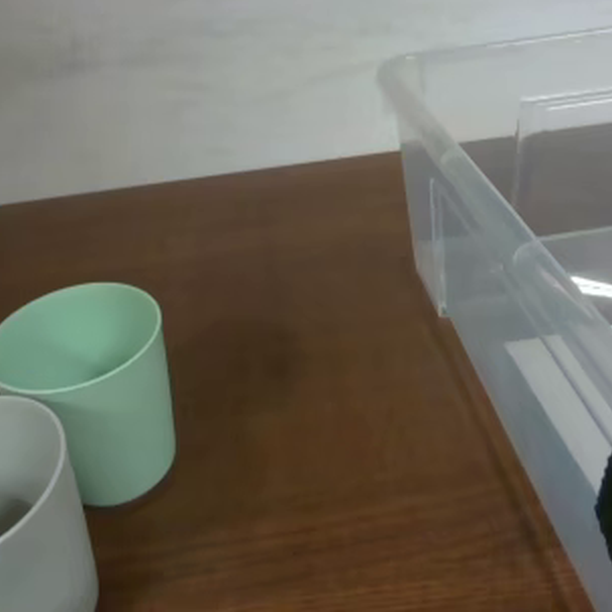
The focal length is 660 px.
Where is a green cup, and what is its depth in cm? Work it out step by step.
Location: (75, 356)
Edges: (41, 299), (169, 466)
Apparent size = sqrt((169 - 41)**2 + (466 - 299)**2) = 210 px
Actual size ~ 9.9 cm
Depth = focal length * actual size / apparent size = 660 * 9.9 / 210 = 31.1 cm
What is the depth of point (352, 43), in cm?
58.4
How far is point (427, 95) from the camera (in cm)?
40.9
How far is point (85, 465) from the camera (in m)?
0.279
